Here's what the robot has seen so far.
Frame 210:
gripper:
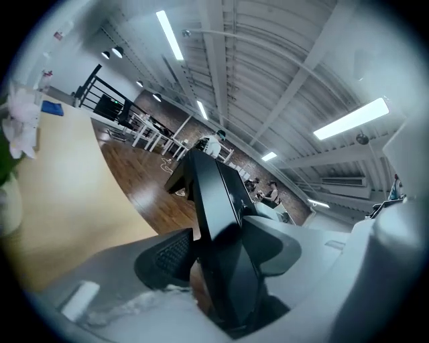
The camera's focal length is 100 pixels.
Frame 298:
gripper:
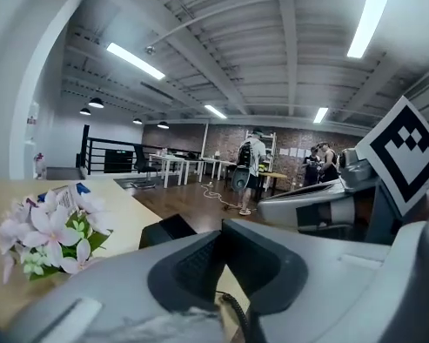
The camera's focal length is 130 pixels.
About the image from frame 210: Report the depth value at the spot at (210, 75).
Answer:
Around 2.32 m.
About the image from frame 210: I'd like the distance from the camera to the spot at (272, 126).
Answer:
Around 2.71 m.
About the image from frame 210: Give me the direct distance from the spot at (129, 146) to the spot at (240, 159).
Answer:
Around 4.41 m.
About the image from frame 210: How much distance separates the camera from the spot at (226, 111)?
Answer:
Around 3.60 m.
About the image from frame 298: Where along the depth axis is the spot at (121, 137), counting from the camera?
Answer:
Around 4.73 m.
